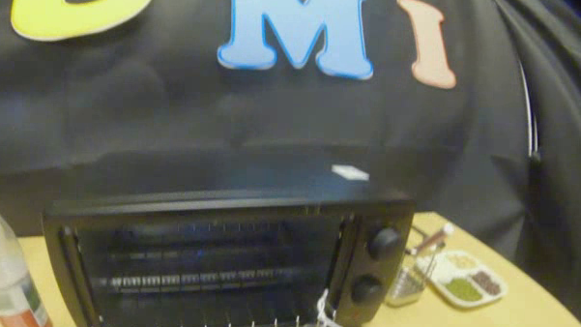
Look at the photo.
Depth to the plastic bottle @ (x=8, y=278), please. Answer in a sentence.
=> The plastic bottle @ (x=8, y=278) has a depth from the camera of 17.5 cm.
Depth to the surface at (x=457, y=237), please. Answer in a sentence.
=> The surface at (x=457, y=237) has a depth from the camera of 66.7 cm.
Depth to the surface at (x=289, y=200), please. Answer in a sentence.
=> The surface at (x=289, y=200) has a depth from the camera of 25.9 cm.
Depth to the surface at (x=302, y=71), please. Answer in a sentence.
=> The surface at (x=302, y=71) has a depth from the camera of 60.4 cm.
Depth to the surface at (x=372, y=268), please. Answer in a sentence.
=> The surface at (x=372, y=268) has a depth from the camera of 30.0 cm.
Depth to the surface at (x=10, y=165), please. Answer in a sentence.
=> The surface at (x=10, y=165) has a depth from the camera of 41.2 cm.
